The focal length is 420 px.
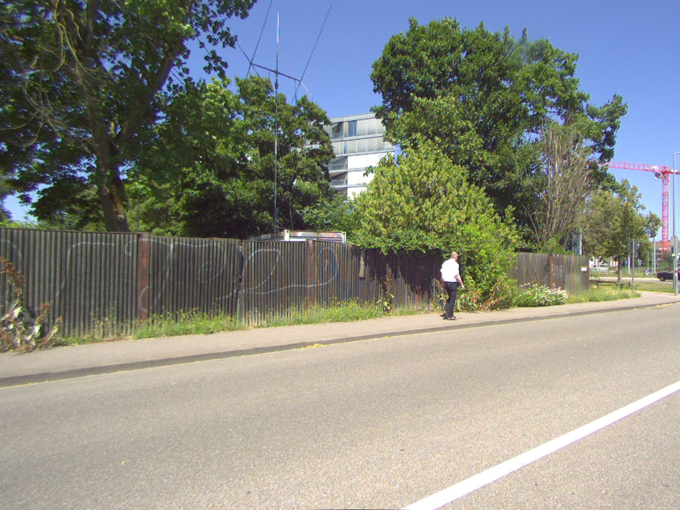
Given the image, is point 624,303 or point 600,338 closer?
point 600,338

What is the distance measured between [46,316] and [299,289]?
5292 millimetres

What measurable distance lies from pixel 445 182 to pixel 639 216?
25.7 m

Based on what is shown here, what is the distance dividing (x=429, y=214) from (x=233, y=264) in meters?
9.56

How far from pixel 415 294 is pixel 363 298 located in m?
2.26

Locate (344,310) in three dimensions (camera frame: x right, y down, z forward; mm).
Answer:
(116, 1405, 11063)

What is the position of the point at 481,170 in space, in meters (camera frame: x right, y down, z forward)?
(7.27, -4.19, 21.13)

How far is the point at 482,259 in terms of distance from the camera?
1514 centimetres

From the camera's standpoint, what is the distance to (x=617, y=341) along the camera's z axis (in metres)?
8.10

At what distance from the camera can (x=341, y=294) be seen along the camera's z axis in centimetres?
1173

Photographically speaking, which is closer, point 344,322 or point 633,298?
point 344,322

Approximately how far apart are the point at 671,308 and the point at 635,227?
23022 millimetres

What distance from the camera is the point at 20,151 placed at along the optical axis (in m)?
14.6

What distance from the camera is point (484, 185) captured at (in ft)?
68.9

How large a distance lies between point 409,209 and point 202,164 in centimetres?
1768

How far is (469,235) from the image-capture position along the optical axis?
14297 millimetres

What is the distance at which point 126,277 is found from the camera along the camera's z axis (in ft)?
28.8

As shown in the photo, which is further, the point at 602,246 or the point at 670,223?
the point at 602,246

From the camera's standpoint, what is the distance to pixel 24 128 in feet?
49.4

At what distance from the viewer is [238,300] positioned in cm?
1008

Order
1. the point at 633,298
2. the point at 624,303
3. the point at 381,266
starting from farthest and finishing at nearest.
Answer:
1. the point at 633,298
2. the point at 624,303
3. the point at 381,266

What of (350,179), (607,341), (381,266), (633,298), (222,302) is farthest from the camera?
(350,179)

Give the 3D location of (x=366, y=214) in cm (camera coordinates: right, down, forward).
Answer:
(127, -187, 2021)
